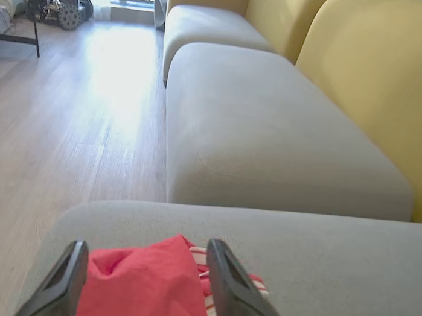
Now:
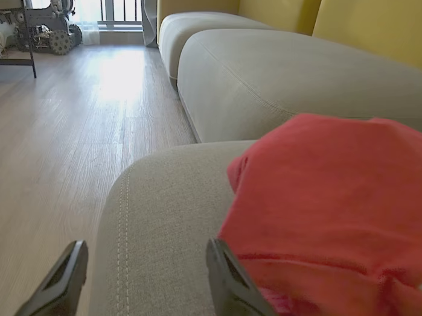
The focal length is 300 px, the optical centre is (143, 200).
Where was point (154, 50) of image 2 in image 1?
[161, 35]
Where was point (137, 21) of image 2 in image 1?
[150, 0]
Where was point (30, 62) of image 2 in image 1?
[34, 41]
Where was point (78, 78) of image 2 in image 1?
[81, 61]
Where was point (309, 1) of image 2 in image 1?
[299, 24]
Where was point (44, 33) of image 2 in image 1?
[55, 5]
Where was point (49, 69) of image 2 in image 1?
[54, 47]
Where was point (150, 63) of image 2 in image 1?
[154, 50]
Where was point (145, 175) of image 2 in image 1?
[66, 231]
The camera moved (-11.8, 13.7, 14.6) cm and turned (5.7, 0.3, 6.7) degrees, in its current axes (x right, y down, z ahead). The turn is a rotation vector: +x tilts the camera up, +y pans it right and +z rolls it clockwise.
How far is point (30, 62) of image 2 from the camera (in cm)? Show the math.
Same point in image 1: (34, 41)
Lens distortion: small
With the camera's turn undone = (34, 41) rotated by (-5.7, -0.3, -6.7) degrees = (22, 90)
Disparity in y = 90 - 62 = 28 px
Pixels from centre = 90 - 200 = -110 px
Depth = (focal length × move down - pixels from centre × move ahead) / disparity = (300 × 13.7 - (-110) × 14.6) / 28 = (4110 - (-1606)) / 28 = 5716 / 28 = 204.1 cm
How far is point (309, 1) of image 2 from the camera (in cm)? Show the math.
Same point in image 1: (299, 24)
Lens distortion: too large to triangulate
Estimated depth ≈ 133.6 cm
